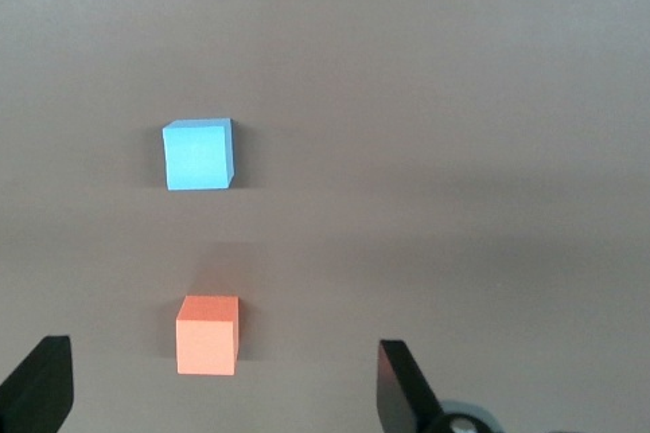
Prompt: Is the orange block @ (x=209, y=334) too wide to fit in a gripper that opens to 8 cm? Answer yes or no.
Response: no

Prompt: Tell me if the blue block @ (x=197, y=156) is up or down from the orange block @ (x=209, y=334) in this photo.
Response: up

